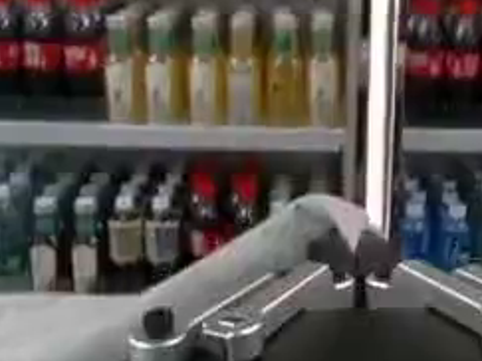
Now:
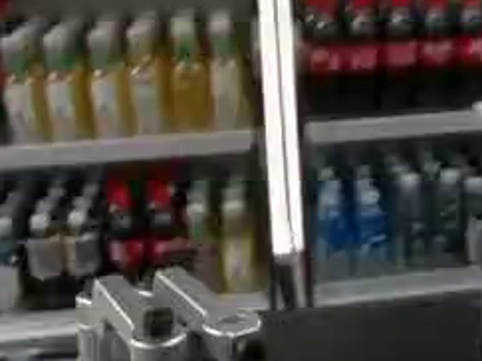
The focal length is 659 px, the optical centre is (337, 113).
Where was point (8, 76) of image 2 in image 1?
[110, 54]
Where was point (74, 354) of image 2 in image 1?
hidden
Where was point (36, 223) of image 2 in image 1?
[121, 204]
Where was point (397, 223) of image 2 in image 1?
out of view
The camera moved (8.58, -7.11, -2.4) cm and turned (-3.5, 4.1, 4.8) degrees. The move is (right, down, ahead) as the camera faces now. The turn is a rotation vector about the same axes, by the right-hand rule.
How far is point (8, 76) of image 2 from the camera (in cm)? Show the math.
Same point in image 1: (110, 54)
Lens distortion: small
With the camera's turn undone = (110, 54) rotated by (3.5, -4.1, -4.8) degrees = (48, 33)
Shift in y = 33 − 76 = -43 px
Pixels from centre = 33 − 113 = -80 px
Depth = (focal length × move down − pixels from centre × move ahead) / shift = (659 × (-7.11) − (-80) × (-2.4)) / (-43) = (-4685.49 − 192) / (-43) = -4877.49 / (-43) = 113.4 cm
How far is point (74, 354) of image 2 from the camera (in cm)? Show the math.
Same point in image 1: hidden, so can't triangulate
Estimated depth ≈ 121.0 cm
